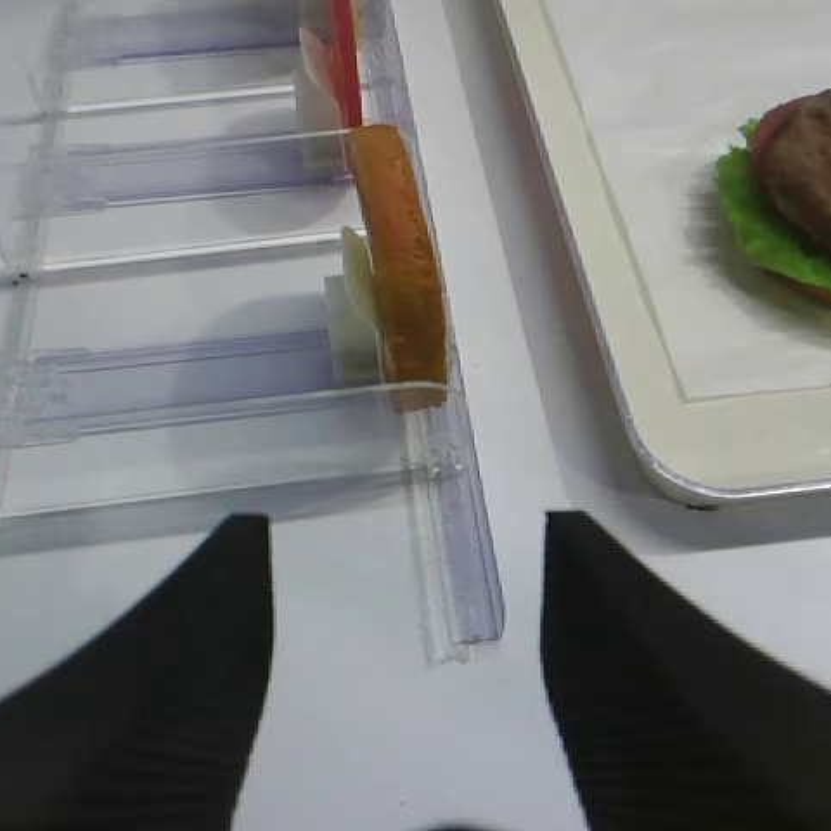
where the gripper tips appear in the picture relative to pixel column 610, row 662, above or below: above
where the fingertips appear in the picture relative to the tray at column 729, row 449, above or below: below
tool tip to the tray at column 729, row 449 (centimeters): 22.7
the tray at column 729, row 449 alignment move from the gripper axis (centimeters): right 12.2 and down 7.0
